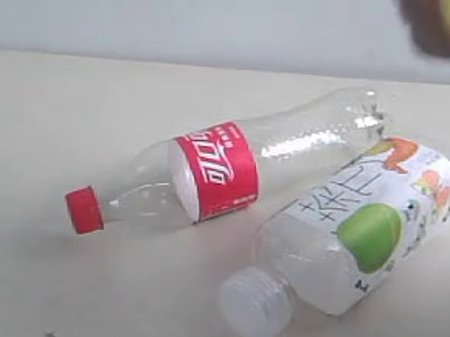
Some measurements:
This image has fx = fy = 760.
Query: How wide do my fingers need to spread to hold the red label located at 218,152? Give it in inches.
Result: 1.7
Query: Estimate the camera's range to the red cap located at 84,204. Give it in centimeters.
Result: 53.0
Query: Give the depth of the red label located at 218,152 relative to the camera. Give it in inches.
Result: 21.4
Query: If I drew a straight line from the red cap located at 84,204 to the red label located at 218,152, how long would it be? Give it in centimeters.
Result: 10.0
